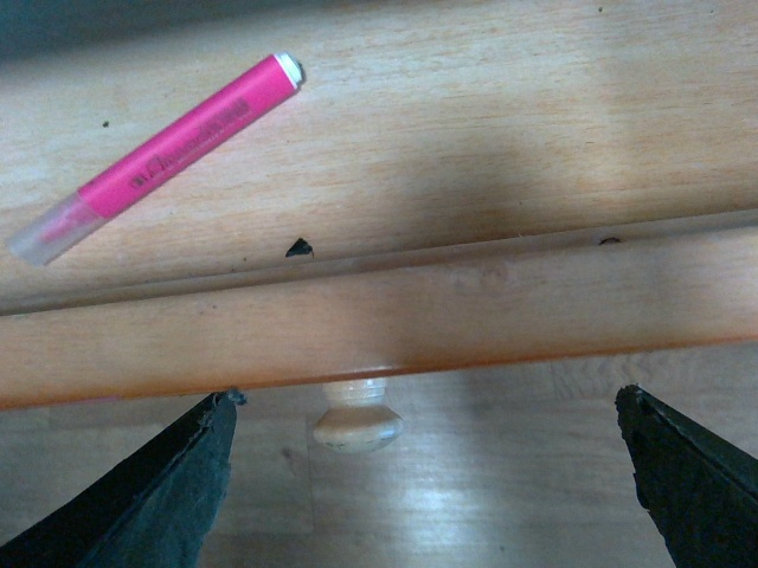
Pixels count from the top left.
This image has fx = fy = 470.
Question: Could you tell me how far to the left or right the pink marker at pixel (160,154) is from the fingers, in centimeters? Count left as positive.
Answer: 9.5

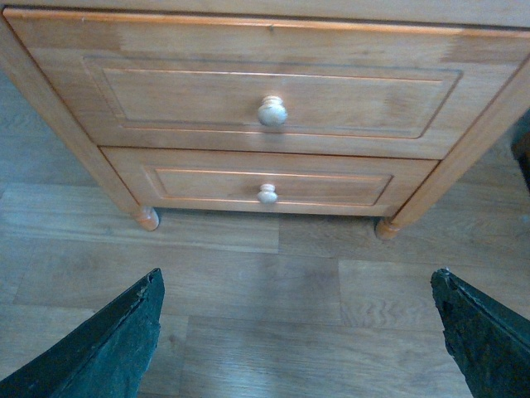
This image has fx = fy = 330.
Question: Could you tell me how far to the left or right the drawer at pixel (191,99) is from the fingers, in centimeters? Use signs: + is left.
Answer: 7.3

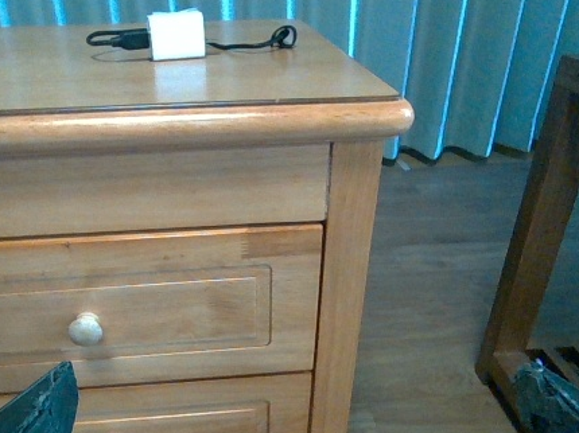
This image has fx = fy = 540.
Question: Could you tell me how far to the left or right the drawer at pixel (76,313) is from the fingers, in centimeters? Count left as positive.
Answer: 14.1

